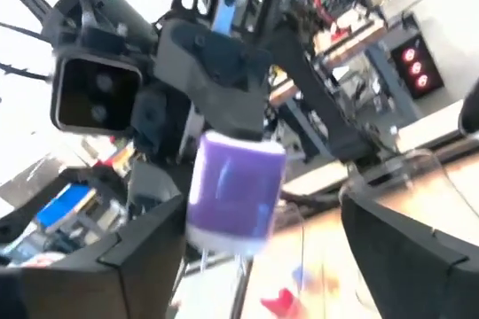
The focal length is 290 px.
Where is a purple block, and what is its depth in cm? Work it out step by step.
Position in the image: (238, 165)
Opposite edges: (191, 187), (276, 202)
Size in pixels = √((276 − 191)² + (202 − 187)²) = 86 px
True size ≈ 2.8 cm
Distance = focal length × true size / size in pixels = 290 × 2.8 / 86 = 9.4 cm
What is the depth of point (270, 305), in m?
0.539
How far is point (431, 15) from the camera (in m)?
3.419
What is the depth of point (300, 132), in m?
2.162
